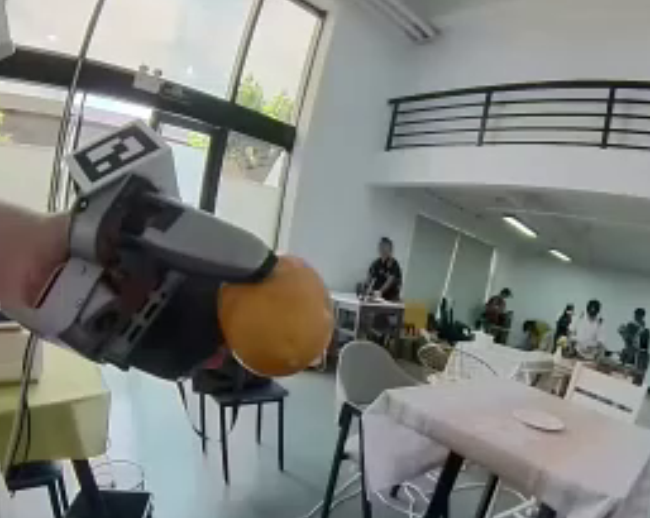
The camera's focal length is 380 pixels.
How far back from the lens is the surface at (441, 451)?
(1) 0.7m
(2) 1.2m
(3) 0.4m
Answer: 2
Camera distance of the surface at (633, 264)?
(1) 5.4m
(2) 2.5m
Answer: 1
depth from camera for the surface at (365, 403)
(1) 0.3m
(2) 0.8m
(3) 0.5m
(4) 1.4m
Answer: 4
Between the surface at (307, 218) and the surface at (370, 309), which is at greater depth?
(1) the surface at (307, 218)
(2) the surface at (370, 309)
Answer: 1
Distance of the surface at (302, 125) from the lens?
(1) 2.6m
(2) 5.4m
Answer: 2
Report the depth value at the surface at (350, 200).
(1) 5.7m
(2) 23.6m
(3) 11.6m
(4) 2.8m
Answer: 1
how far the surface at (633, 264) from the surface at (365, 403)
(1) 3.3m
(2) 12.6m
(3) 1.7m
(4) 6.4m
Answer: 4
